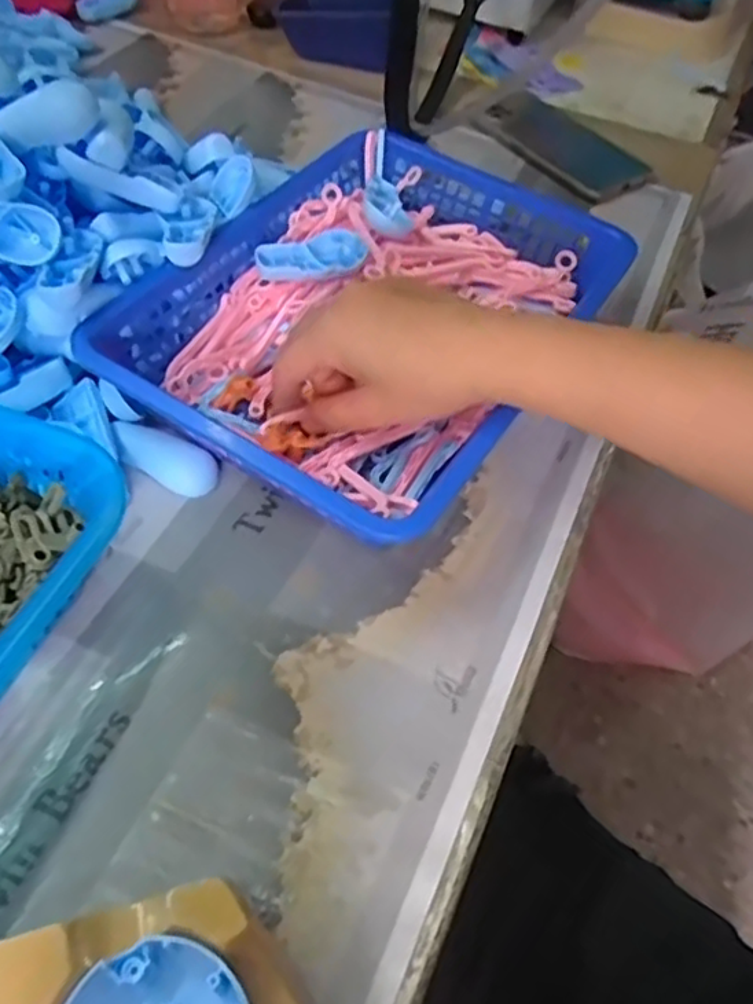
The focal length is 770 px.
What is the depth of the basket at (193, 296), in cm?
46.5
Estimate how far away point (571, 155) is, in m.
0.67
